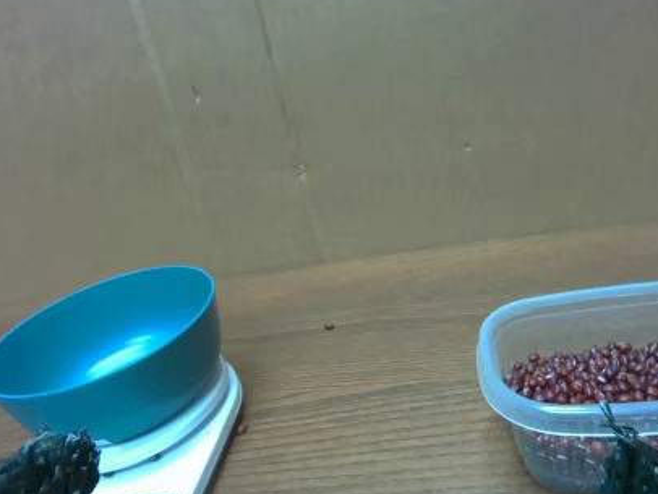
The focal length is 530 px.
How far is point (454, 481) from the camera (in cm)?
31.6
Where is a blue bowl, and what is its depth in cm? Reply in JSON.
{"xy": [125, 321], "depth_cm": 45.5}
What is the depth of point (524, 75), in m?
0.534
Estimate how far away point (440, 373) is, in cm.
41.2
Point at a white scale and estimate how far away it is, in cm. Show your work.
Position in the image: (158, 468)
Edges: (112, 445), (208, 488)
Apparent span = √((208 − 112)² + (488 − 445)²) = 105 px
True span ≈ 7.1 cm
Distance = focal length × true span / apparent span = 530 × 7.1 / 105 = 35.8 cm
